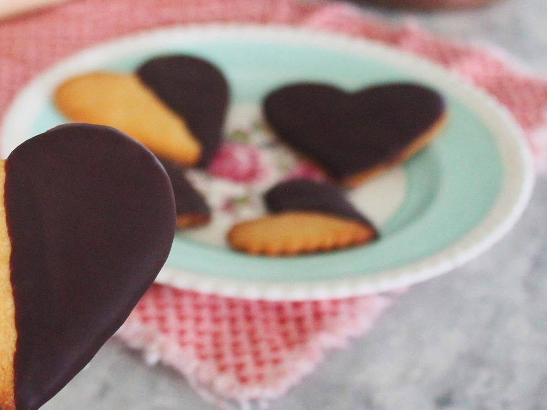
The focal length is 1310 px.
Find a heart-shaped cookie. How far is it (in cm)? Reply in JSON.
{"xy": [354, 125], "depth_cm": 51.8}
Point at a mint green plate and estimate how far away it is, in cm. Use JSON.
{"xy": [435, 179], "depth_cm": 50.5}
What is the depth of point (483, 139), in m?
0.514
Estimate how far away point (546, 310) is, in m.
0.472
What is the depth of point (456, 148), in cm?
51.5
